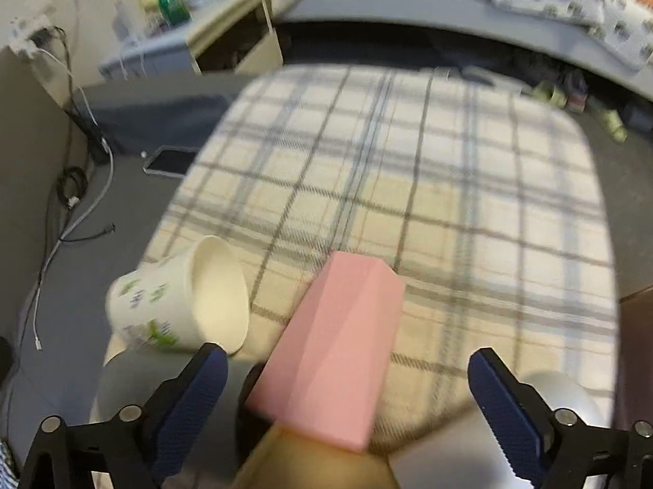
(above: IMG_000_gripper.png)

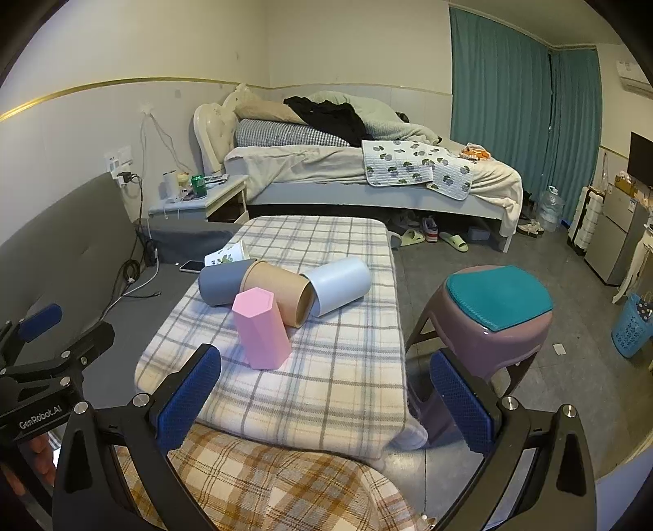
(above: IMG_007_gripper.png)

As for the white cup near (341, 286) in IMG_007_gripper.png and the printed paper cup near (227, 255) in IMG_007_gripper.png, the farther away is the printed paper cup.
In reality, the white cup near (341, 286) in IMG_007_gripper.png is 7 centimeters wide.
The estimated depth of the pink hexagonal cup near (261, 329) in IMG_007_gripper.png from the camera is 27 centimeters.
